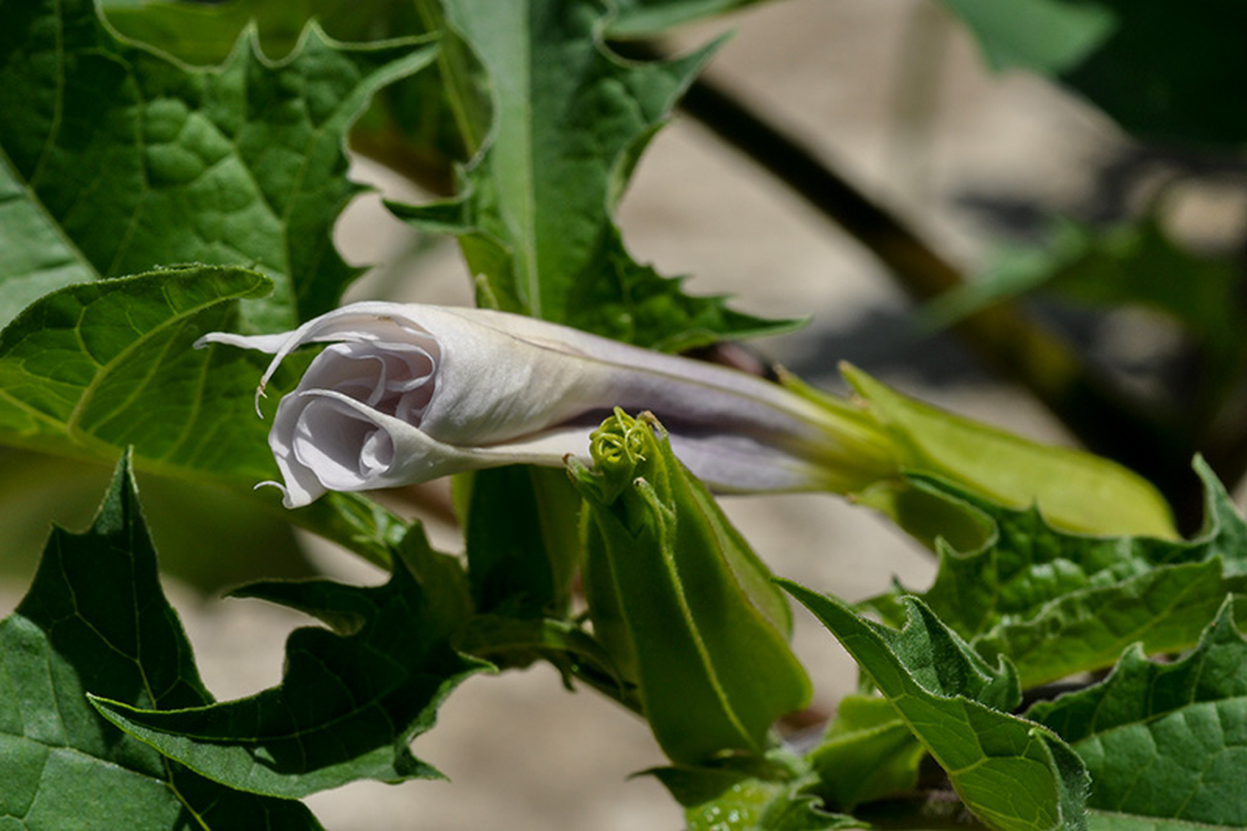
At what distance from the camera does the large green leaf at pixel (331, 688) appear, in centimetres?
19.6 centimetres
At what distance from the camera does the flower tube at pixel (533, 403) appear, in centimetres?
19.2 centimetres
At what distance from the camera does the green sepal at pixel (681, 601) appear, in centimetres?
19.1 centimetres
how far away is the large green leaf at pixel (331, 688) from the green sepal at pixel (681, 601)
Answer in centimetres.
3.2 centimetres
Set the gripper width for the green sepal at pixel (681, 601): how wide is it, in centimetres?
1.6 centimetres
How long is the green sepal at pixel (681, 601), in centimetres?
3.1 centimetres
